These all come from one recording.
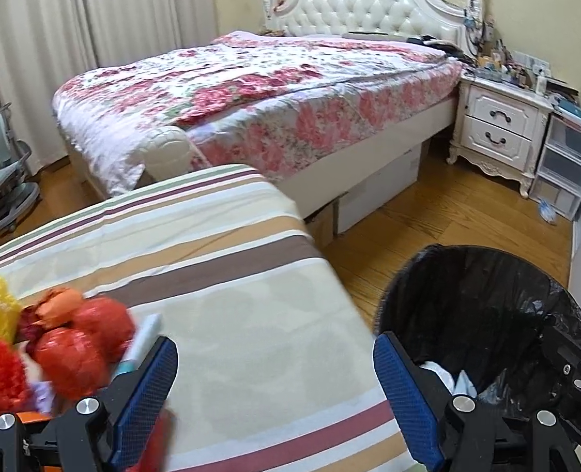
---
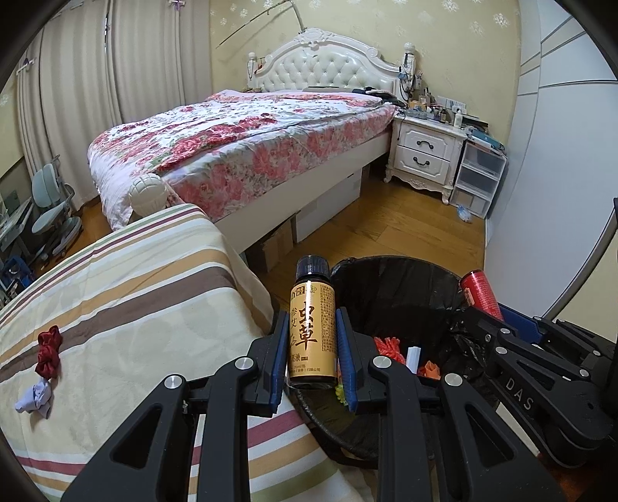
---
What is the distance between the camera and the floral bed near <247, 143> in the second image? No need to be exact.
25in
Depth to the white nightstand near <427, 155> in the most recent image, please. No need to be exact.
55in
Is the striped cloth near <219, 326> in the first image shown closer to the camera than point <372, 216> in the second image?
yes
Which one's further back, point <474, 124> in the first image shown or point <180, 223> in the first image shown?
point <474, 124> in the first image shown
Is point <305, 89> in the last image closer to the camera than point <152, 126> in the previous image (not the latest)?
no
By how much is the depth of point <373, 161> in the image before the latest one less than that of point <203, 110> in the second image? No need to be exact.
10in
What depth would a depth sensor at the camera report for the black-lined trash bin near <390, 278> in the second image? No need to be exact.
13in
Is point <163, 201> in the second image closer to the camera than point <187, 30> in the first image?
yes
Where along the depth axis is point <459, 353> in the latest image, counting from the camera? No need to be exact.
11in
